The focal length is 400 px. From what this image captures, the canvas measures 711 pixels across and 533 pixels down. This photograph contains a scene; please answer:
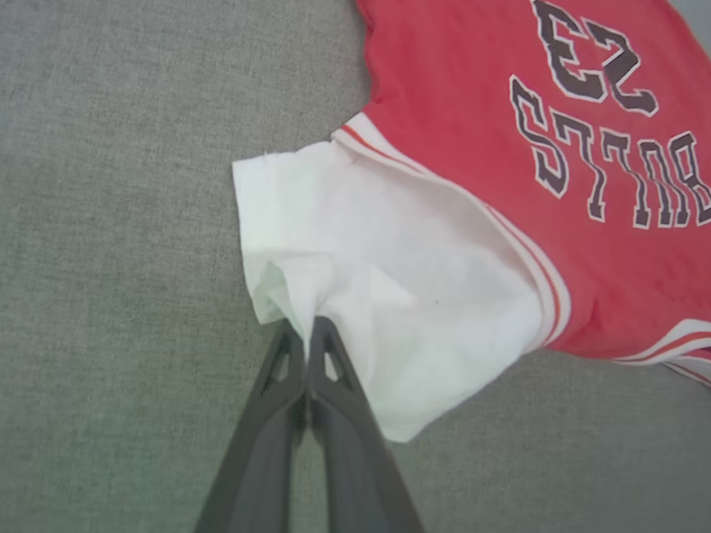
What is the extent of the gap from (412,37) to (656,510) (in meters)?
0.252

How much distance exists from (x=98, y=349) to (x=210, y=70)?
0.383 feet

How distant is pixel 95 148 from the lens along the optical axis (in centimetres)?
13.4

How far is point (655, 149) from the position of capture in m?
0.256

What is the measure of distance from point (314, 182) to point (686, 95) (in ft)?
0.993

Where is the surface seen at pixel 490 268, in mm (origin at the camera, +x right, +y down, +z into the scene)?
(43, 1, 135)

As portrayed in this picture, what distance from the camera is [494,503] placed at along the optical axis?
0.540ft

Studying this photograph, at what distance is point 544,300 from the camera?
12.7 centimetres

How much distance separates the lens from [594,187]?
0.724ft

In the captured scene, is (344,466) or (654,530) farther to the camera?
(654,530)

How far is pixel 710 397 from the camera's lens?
22.1cm

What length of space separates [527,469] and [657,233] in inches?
5.90

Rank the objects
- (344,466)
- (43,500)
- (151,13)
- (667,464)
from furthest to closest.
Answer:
(667,464) → (151,13) → (43,500) → (344,466)

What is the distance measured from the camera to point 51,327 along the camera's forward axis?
0.388 feet

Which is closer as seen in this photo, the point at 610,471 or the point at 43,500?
the point at 43,500

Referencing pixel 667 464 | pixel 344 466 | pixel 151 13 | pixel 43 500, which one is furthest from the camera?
pixel 667 464

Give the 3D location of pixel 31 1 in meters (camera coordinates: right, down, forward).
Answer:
(-0.129, -0.107, 0.141)

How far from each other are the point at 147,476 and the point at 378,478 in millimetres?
100

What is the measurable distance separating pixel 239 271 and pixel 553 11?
269 mm

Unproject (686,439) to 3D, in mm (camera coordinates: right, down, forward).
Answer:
(163, 85, 209)

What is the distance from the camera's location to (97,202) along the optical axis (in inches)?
5.15

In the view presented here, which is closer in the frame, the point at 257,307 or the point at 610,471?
the point at 257,307

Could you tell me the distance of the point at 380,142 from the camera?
0.161 metres
